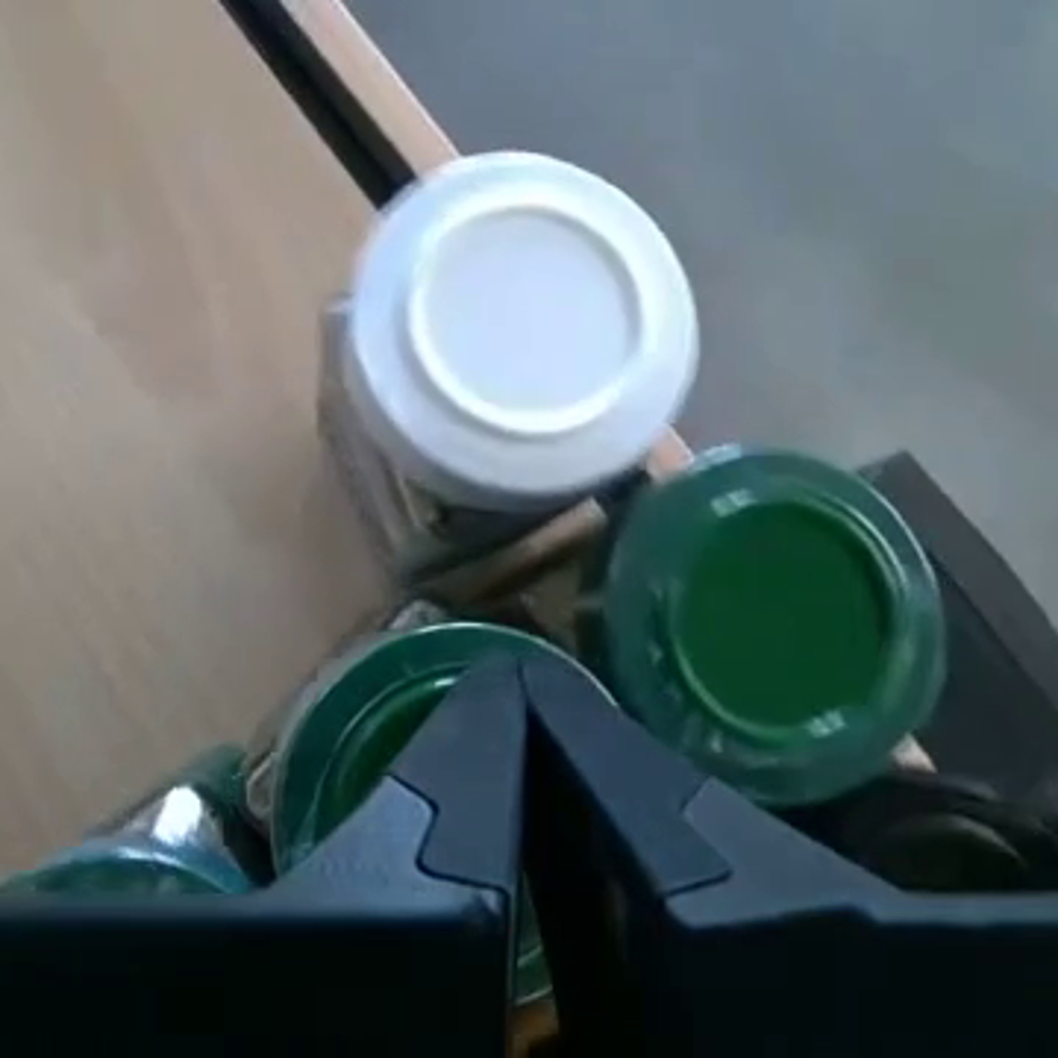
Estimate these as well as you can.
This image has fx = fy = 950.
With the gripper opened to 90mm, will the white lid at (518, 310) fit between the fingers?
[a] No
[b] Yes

[b] Yes

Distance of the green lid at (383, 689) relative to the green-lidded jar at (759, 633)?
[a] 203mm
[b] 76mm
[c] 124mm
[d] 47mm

[d] 47mm

